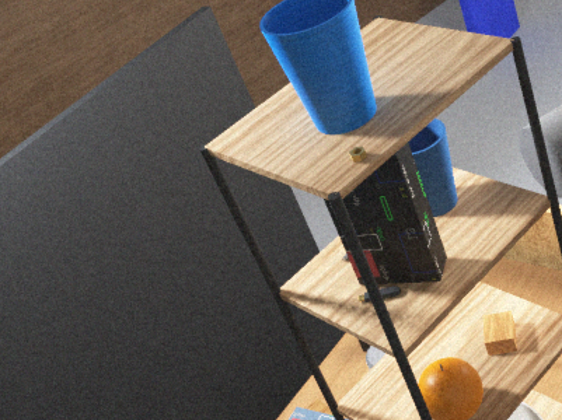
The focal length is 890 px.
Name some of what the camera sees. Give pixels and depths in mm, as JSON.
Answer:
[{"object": "block", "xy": [499, 333], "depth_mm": 1055}, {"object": "cup", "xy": [323, 56], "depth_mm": 752}]

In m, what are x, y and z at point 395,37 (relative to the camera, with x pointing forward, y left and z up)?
(0.921, -0.120, 0.181)

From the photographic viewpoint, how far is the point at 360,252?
766 mm

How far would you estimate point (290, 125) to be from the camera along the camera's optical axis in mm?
853

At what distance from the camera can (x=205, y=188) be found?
5.363 feet

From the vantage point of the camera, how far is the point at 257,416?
1.837 meters

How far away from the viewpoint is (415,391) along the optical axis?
2.840ft

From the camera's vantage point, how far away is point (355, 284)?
3.111 ft

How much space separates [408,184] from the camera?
837 millimetres

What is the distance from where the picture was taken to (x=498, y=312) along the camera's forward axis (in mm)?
1114
